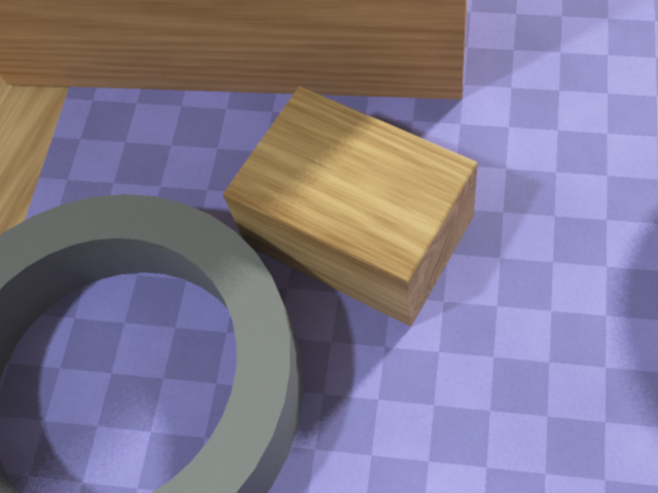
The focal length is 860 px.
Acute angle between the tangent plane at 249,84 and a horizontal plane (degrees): 90°
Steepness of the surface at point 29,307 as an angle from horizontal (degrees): 90°
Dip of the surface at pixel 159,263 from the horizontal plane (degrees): 90°
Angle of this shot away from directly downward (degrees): 27°
